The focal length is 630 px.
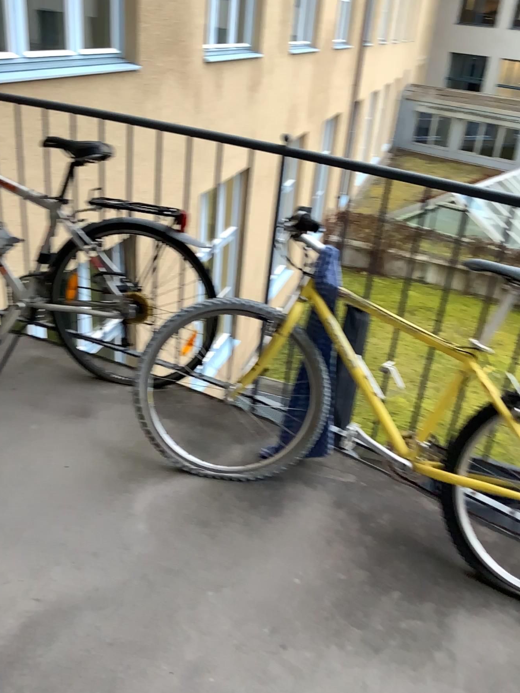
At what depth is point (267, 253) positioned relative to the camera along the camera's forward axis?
7.24 feet

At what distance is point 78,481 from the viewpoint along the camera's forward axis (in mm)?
2039

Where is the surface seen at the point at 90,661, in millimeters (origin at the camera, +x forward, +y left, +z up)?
(1502, 400, -742)

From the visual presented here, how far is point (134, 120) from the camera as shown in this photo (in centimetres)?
227

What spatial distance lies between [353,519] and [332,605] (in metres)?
0.34

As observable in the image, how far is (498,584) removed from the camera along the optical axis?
1.79 m

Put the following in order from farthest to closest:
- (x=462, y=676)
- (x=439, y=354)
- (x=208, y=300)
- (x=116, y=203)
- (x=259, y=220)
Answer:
(x=116, y=203), (x=259, y=220), (x=208, y=300), (x=439, y=354), (x=462, y=676)

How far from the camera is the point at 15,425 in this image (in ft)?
7.40

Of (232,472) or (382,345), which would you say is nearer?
(382,345)

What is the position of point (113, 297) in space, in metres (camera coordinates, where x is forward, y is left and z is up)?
(2.46, 0.57, 0.19)

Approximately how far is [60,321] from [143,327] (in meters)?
0.51

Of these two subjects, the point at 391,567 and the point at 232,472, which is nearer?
the point at 391,567

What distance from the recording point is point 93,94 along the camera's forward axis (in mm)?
4679

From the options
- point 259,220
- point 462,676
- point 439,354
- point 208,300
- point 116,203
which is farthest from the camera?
point 116,203

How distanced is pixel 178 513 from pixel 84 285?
40.4 inches

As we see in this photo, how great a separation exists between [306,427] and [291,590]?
0.58 metres

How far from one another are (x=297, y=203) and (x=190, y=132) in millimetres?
470

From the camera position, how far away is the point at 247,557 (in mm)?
1814

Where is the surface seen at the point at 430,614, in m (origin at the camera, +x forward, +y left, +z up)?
(1.69, -0.46, -0.72)

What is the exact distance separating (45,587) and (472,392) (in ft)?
4.19

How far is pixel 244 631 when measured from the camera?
1.60 metres

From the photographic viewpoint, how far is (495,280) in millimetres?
1740

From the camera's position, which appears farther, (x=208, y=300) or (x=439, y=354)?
(x=208, y=300)
